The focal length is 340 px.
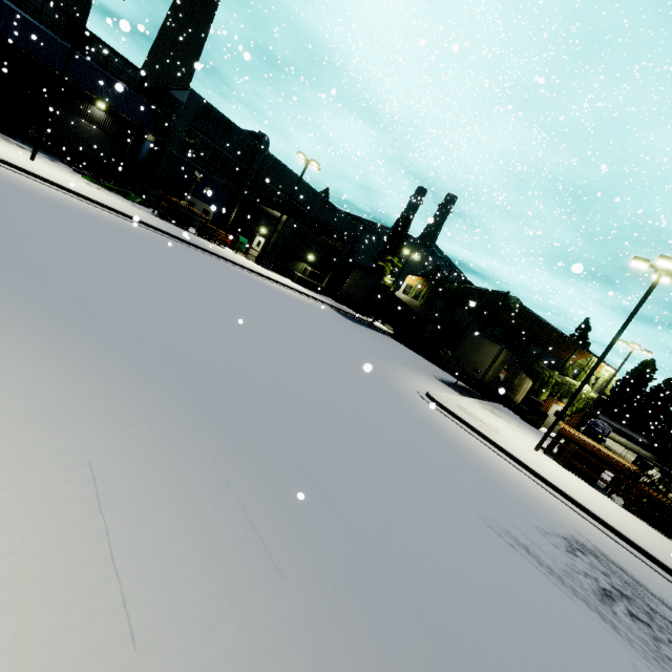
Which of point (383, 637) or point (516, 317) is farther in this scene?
point (516, 317)

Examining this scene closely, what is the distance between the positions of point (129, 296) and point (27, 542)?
677cm

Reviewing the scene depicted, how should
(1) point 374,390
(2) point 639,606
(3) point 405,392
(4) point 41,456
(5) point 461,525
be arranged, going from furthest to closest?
(3) point 405,392
(1) point 374,390
(2) point 639,606
(5) point 461,525
(4) point 41,456

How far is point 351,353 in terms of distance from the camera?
16203mm

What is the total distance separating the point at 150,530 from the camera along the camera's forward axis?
313cm

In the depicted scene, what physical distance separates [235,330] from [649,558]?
14172 mm

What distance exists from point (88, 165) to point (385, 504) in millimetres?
39951

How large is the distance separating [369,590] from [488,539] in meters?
3.70

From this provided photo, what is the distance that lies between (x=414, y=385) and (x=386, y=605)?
13.6m

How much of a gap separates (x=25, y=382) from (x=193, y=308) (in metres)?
6.19

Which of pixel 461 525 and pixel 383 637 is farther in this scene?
pixel 461 525

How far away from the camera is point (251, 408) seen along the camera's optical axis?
20.4 ft

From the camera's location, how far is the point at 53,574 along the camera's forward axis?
2463 millimetres

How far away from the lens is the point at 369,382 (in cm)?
1270

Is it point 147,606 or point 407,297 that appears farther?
point 407,297

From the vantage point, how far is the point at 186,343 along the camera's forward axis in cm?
739

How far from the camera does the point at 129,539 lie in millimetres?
2967

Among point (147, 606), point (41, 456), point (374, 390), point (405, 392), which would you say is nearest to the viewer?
point (147, 606)

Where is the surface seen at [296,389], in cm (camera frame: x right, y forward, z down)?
(-97, 830, 131)

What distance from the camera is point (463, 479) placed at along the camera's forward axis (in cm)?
853

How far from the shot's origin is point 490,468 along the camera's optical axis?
10.6 m

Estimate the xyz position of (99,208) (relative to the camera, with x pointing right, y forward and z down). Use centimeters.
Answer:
(-1192, 1692, -643)

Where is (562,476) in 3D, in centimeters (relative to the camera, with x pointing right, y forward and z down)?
(935, 1389, 579)
